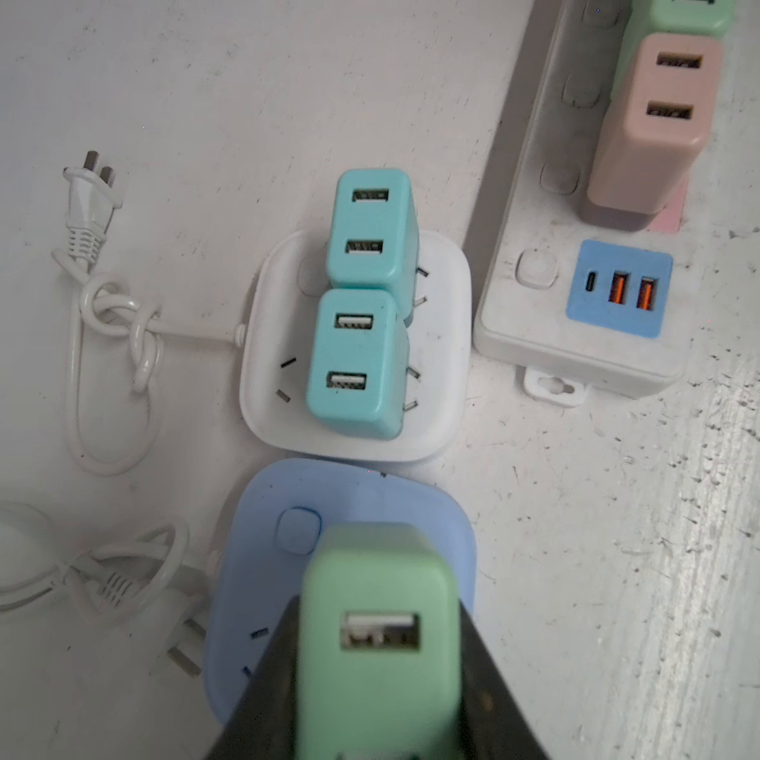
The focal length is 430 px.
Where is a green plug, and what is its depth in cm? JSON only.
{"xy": [378, 655], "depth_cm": 6.8}
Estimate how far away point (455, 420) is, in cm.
17.1
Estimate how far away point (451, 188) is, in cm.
22.5
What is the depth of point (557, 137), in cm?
18.8
